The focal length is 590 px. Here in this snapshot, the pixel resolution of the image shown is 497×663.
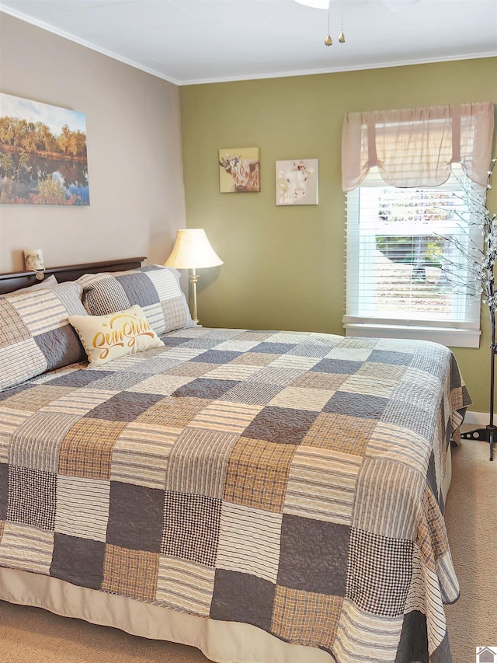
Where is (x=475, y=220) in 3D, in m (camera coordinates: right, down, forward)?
(1.47, -0.72, 3.81)

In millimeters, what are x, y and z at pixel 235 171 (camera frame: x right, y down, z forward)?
(-94, -1170, 4320)

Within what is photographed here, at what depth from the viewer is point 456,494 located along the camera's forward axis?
9.81 feet

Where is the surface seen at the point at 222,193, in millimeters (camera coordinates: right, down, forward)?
(-194, -1031, 4406)

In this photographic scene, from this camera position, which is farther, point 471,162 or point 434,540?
point 471,162

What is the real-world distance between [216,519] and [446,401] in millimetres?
1474

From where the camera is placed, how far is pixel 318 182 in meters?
4.13

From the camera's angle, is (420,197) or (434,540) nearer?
(434,540)

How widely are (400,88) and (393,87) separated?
47 mm

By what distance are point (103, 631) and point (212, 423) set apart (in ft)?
2.76

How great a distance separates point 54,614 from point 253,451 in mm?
1028

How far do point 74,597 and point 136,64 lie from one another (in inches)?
127

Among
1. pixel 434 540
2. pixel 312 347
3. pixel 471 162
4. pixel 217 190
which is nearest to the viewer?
pixel 434 540

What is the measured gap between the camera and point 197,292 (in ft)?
15.2

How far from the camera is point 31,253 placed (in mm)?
3012

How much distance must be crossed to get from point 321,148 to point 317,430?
274 cm

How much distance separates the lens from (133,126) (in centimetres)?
390

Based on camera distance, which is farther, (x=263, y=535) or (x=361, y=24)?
(x=361, y=24)

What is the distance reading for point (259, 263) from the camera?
173 inches

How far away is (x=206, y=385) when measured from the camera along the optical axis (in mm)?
2379

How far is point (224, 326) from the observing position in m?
4.61

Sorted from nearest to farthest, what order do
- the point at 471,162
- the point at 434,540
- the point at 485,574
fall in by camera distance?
the point at 434,540 < the point at 485,574 < the point at 471,162

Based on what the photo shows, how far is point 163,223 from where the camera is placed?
429 cm
